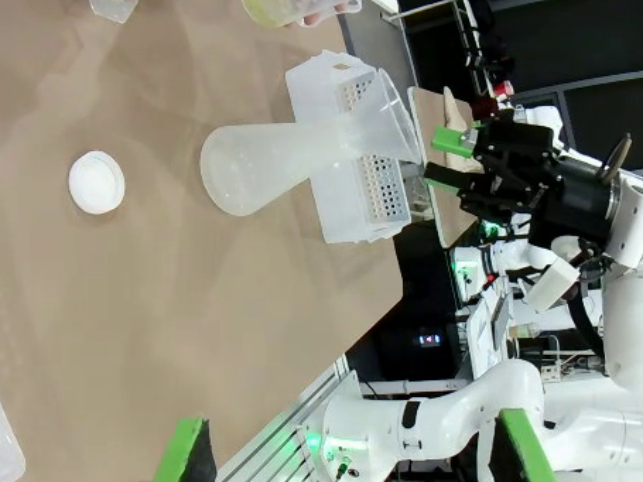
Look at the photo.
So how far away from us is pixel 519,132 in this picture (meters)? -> 0.420
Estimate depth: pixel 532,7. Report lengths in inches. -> 168.0
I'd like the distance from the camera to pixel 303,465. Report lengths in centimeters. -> 84.1
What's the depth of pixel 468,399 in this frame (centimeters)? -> 80.9
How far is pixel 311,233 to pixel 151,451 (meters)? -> 0.403
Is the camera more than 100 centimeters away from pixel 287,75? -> No
